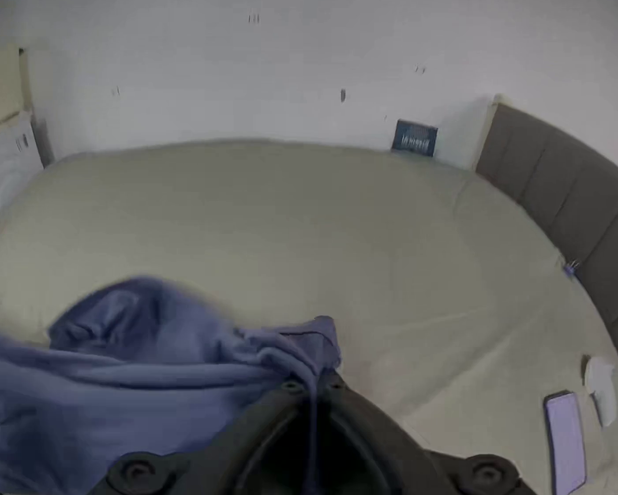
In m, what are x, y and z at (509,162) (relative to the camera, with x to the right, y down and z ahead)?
(0.657, -0.295, 0.627)

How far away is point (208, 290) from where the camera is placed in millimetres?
348

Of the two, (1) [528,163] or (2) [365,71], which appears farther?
(2) [365,71]

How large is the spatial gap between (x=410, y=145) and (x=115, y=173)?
113.7 cm

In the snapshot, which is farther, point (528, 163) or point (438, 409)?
point (528, 163)

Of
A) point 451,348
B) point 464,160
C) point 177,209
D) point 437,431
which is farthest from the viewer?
point 464,160

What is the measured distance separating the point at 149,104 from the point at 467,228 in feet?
3.97

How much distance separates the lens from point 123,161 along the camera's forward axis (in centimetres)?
83.2

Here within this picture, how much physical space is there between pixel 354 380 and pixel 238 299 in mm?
190

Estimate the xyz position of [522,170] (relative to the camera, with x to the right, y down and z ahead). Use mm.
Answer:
(650, -249, 563)

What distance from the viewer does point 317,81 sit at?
2.586 feet

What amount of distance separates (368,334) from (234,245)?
269 mm

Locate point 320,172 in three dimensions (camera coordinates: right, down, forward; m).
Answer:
(0.032, -0.213, 0.696)

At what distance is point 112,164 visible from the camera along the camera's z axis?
81.7 centimetres

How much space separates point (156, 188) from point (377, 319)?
64.6cm

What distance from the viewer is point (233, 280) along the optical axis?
14.41 inches

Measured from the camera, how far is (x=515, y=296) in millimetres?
343

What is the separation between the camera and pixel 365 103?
2.727ft

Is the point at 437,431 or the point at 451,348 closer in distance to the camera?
the point at 437,431

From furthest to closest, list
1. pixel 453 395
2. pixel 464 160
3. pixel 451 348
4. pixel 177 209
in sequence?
pixel 464 160 > pixel 177 209 > pixel 451 348 > pixel 453 395

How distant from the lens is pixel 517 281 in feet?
1.21

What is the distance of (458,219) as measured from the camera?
0.53m

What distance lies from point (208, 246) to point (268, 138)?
657 mm
